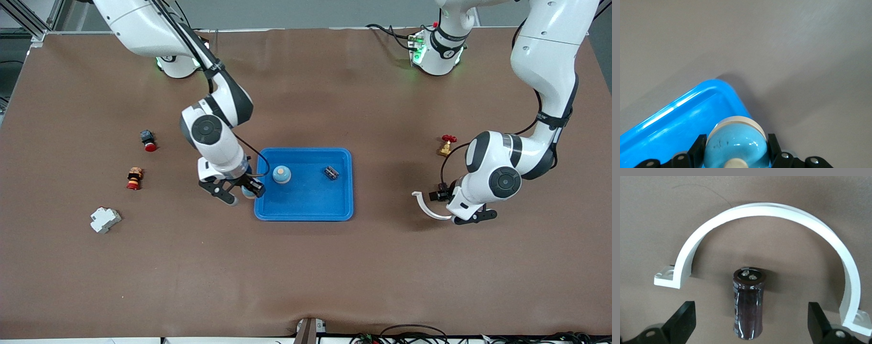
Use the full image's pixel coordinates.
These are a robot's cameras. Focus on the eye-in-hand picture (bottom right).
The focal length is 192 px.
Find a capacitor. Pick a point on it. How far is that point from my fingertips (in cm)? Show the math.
Where the fingertips would meet: at (751, 312), depth ≈ 16.4 cm
Capacitor: at (748, 302), depth ≈ 16.4 cm
Ahead = object depth - fingertip depth = 16.4 - 16.4 = 0.0 cm
Right of the fingertips ≈ -0.2 cm
Down from the fingertips ≈ -0.8 cm
Total distance = sqrt(ahead^2 + right^2 + down^2) = sqrt(0.0^2 + (-0.2)^2 + (-0.8)^2) = 0.8 cm
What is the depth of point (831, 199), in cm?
15.4
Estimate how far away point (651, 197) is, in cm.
16.9
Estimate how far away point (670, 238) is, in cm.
18.1
